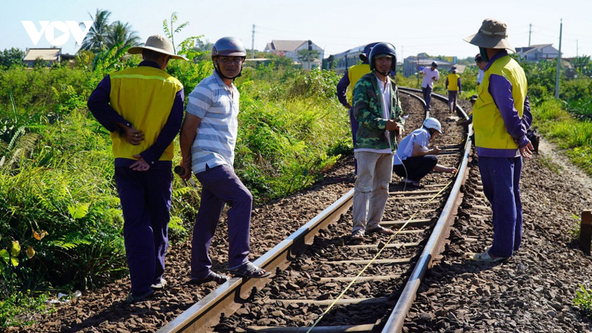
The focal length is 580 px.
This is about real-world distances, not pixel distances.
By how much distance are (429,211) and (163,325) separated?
164 inches

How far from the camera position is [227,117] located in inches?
183

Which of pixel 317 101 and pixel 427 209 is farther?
pixel 317 101

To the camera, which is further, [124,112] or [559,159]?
[559,159]

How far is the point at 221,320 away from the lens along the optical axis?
411 centimetres

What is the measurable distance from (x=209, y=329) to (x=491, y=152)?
287 cm

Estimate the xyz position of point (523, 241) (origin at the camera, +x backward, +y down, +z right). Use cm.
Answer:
(-596, 76, 233)

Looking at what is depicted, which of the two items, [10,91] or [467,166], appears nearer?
[10,91]

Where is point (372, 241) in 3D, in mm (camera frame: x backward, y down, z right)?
(-6078, 788, 796)

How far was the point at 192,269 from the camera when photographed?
4.88m

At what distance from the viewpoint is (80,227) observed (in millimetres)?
5449

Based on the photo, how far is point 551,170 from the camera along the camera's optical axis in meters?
11.8

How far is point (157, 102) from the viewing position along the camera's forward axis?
4.53m

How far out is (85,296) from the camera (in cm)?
495

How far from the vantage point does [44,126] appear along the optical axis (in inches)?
283

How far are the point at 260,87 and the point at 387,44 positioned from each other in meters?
12.3

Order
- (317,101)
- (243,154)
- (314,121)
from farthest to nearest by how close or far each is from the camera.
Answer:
(317,101), (314,121), (243,154)

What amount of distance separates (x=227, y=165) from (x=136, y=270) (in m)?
1.08

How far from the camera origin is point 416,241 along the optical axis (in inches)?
238

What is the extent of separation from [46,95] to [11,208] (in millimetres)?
15828

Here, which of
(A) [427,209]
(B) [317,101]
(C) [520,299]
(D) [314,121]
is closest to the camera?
(C) [520,299]

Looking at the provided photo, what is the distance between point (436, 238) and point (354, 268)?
0.88 metres

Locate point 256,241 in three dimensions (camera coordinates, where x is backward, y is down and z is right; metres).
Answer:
(-6.19, 0.80, -0.42)
